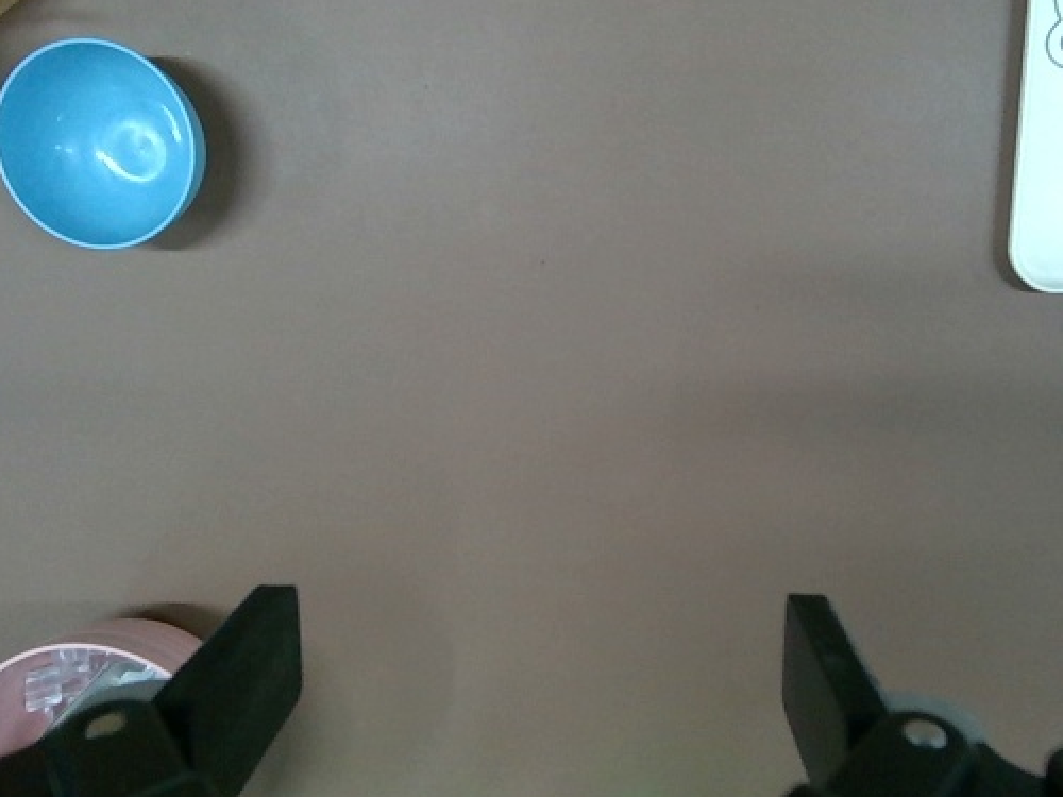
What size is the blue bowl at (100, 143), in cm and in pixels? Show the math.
Real span ≈ 13.2 cm
Opposite edges: (26, 213), (164, 74)
Apparent span = sqrt((164 - 26)^2 + (213 - 74)^2) = 196 px
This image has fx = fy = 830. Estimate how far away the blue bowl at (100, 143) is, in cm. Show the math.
Depth = focal length * real span / apparent span = 830 * 13.2 / 196 = 55.9 cm
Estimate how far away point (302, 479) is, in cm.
62.6
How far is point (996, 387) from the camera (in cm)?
60.5
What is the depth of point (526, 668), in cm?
64.9
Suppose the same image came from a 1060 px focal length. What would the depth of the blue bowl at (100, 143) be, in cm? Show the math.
Depth = focal length * real span / apparent span = 1060 * 13.2 / 196 = 71.4 cm
